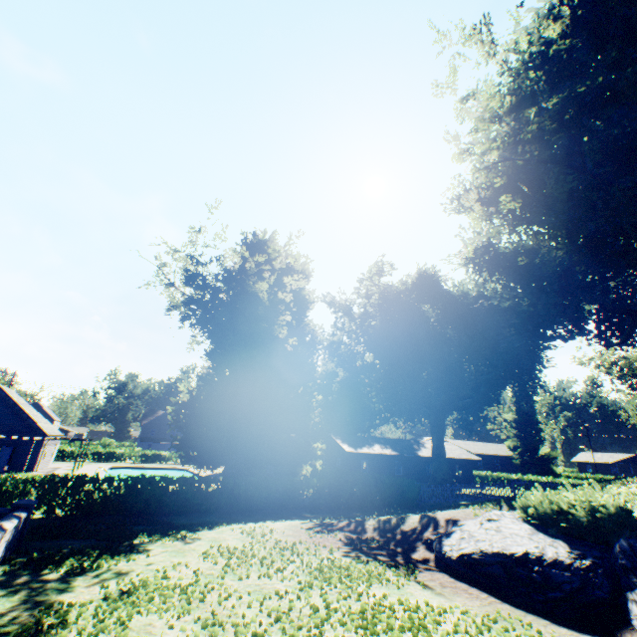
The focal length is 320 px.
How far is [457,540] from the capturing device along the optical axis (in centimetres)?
870

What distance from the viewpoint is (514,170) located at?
64.6ft

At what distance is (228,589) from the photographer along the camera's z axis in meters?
6.39

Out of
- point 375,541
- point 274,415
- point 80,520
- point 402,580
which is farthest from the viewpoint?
point 274,415

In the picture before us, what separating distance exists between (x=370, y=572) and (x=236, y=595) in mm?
3344

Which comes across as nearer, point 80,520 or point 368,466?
point 80,520

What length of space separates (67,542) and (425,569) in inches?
372

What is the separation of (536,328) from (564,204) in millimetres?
8821

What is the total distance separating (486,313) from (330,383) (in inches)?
1414

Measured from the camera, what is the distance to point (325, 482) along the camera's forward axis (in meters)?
21.4

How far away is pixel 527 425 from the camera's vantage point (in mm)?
60156

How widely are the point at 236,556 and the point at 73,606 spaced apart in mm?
3779

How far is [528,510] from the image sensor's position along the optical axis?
27.9 feet

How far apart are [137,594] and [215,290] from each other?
18.8 meters

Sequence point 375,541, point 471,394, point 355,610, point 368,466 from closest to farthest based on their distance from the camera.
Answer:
1. point 355,610
2. point 375,541
3. point 471,394
4. point 368,466

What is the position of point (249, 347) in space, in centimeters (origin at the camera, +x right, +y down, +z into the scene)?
(-579, 246, 2667)

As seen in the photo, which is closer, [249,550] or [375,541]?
[249,550]

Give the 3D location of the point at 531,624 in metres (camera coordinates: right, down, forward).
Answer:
(3.90, 5.59, 5.82)

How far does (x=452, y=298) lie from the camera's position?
3388cm

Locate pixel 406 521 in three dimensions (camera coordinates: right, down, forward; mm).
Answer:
(3232, 7433, 11688)

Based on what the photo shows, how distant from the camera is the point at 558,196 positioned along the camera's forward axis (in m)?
16.0

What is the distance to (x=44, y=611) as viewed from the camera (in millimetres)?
5137

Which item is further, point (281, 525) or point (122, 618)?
point (281, 525)
